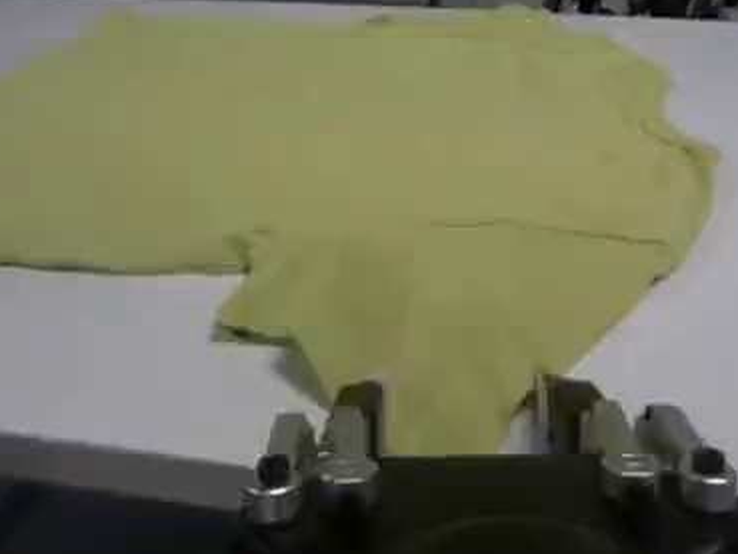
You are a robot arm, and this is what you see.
Question: Quick one: depth of the spot at (435, 349)? Tell me briefly.
Answer: The z-distance from the camera to the spot at (435, 349) is 9.9 in.

Question: How far is the spot at (619, 111) from me, looking through this camera? Tell me briefly.
Answer: Seen from the camera, the spot at (619, 111) lies at a depth of 17.4 in.

Question: Is it the case that the spot at (121, 255) is closer to the camera than the spot at (19, 187)? True or false?
Answer: true

Question: For this image, determine the depth of the spot at (219, 221). Tell me briefly.
Answer: The distance between the lens and the spot at (219, 221) is 13.8 in.

Question: I want to know how far the T-shirt at pixel (409, 179) is from the camera. Tell me briefly.
Answer: The depth of the T-shirt at pixel (409, 179) is 14.8 in.

